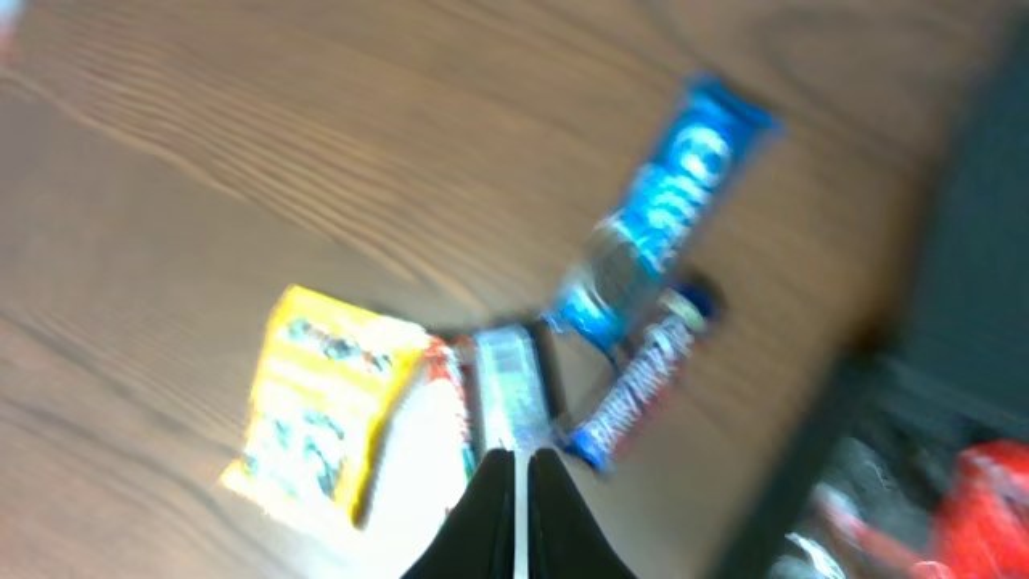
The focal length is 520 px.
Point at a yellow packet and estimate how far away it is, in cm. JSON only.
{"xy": [341, 354], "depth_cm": 38.2}
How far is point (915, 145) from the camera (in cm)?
32.8
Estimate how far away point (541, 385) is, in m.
0.350
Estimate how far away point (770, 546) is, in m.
0.295
